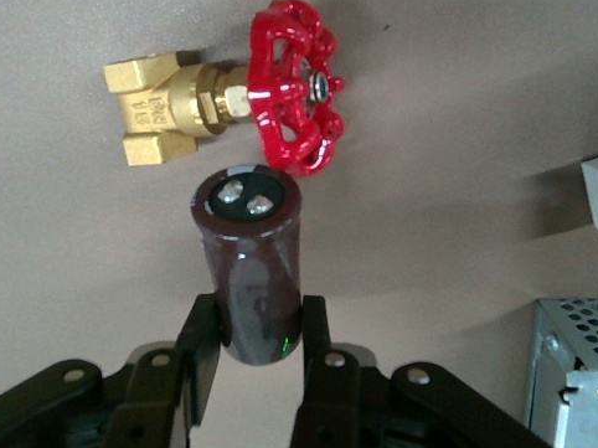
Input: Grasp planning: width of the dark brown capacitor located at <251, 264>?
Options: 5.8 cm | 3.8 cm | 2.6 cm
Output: 2.6 cm
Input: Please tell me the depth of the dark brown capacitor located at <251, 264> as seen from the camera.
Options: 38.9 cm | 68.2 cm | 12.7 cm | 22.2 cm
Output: 12.7 cm
